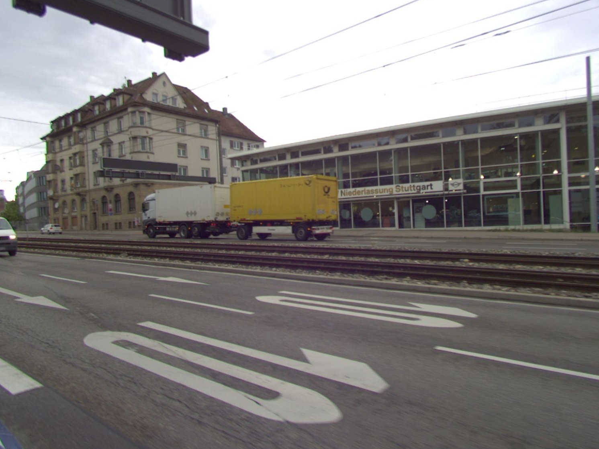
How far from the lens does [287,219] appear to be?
2520 centimetres

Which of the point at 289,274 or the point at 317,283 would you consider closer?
the point at 317,283

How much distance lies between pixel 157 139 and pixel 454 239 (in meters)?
43.3

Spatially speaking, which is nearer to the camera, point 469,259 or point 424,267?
point 424,267

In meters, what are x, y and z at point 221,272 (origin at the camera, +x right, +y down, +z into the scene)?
(-2.33, 1.41, 12.09)

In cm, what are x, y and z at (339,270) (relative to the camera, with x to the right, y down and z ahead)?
(118, 132, 1185)

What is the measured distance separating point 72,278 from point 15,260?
9.89 meters

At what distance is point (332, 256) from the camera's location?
15178 mm

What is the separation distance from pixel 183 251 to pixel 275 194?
7.56 metres

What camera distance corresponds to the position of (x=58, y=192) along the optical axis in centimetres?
6715

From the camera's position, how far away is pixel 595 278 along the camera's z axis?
832 cm

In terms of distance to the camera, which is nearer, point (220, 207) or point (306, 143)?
point (220, 207)

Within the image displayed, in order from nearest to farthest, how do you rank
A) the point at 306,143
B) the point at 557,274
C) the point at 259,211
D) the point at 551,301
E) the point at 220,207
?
the point at 551,301
the point at 557,274
the point at 259,211
the point at 220,207
the point at 306,143

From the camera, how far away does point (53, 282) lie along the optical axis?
1097 centimetres

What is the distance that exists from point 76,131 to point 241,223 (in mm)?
47082

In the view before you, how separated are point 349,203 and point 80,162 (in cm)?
5163

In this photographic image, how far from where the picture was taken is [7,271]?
1399cm

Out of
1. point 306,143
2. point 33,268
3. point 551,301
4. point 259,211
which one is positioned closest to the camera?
point 551,301

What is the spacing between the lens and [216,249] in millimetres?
21629

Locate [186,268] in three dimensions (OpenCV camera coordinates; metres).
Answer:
(-3.68, 1.40, 13.07)

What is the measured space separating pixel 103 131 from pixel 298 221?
4509cm

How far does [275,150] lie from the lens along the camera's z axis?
125ft

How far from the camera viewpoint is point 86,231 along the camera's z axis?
201 feet
